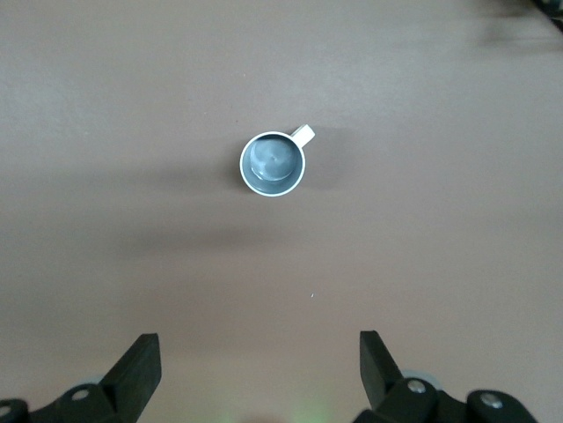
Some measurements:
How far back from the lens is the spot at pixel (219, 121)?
509 millimeters
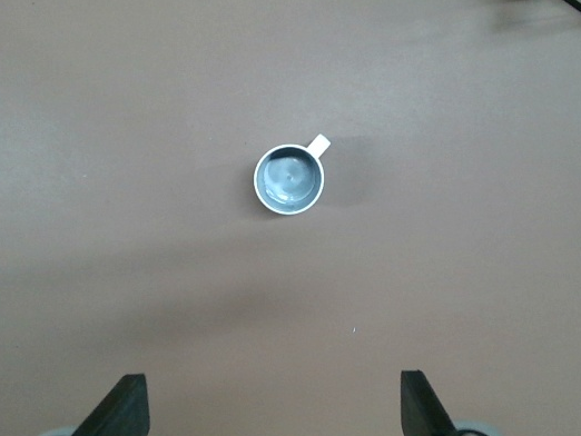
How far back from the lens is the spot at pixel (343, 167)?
597 millimeters
